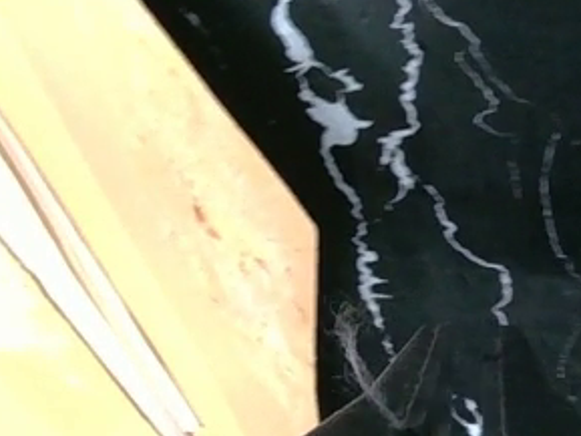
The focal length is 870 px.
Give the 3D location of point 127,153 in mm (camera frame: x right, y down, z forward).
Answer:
(-29, -12, 176)

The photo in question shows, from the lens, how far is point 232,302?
19.0 centimetres

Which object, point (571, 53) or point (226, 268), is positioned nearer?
point (571, 53)

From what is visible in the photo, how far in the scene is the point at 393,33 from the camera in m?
0.143

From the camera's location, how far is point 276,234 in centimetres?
16.2

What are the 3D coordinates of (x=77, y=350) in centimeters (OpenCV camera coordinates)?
(-4.7, 3.1, 21.8)

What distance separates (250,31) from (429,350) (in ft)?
0.204

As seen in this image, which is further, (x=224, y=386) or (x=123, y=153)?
(x=224, y=386)

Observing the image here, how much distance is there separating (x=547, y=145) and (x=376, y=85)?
3.1 centimetres

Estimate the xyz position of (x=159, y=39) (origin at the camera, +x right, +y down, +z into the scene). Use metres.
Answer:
(-0.020, -0.029, 0.154)

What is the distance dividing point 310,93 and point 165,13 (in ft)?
0.090

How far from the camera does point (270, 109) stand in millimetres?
161

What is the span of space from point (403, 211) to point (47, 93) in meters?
0.069

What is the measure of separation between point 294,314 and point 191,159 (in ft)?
0.118

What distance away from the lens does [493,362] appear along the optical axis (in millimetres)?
176

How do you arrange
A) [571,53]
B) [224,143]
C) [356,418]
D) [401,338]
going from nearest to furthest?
[356,418] < [571,53] < [224,143] < [401,338]

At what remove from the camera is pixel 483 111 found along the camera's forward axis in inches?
5.69

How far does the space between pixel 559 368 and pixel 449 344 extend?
0.023 meters

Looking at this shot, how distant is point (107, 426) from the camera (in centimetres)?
23.3

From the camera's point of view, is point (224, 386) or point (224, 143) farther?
point (224, 386)

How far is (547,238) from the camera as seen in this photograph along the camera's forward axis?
0.154 meters

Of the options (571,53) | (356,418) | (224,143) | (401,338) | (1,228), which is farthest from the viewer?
(1,228)

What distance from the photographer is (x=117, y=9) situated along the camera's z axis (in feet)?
0.510
